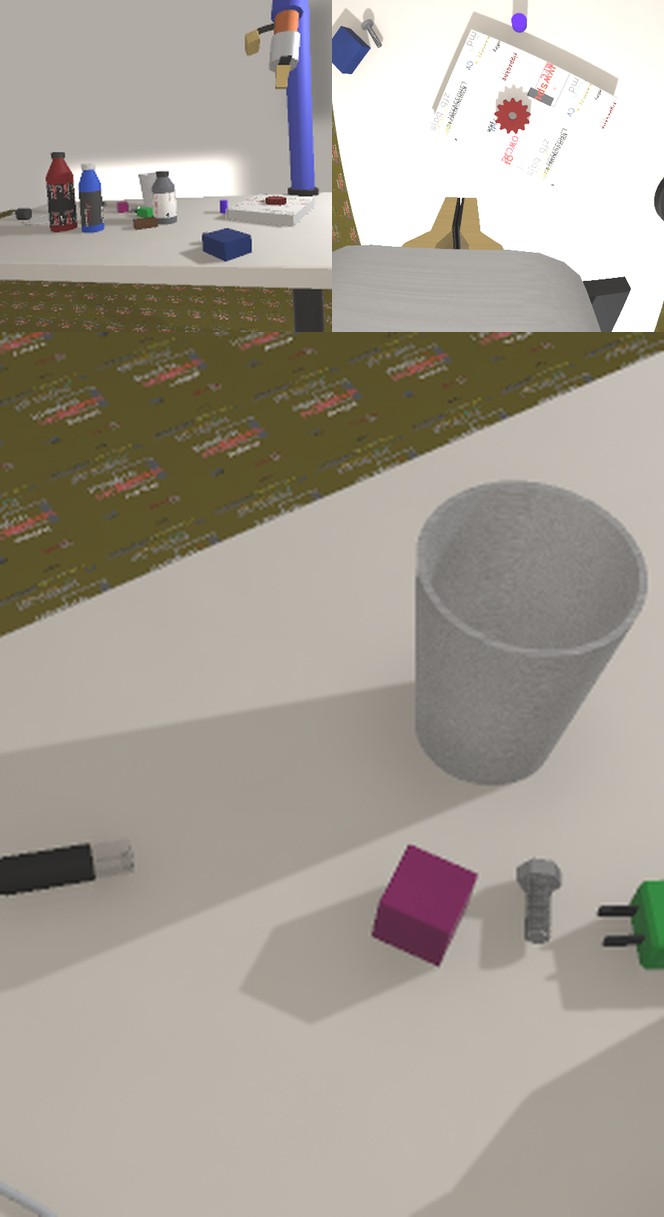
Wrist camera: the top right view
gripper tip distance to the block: 14.6 in.
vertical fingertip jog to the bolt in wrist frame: 4.3 in up.
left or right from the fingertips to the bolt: Left.
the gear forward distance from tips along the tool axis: 9.8 in.
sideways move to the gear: 1.5 in to the right.
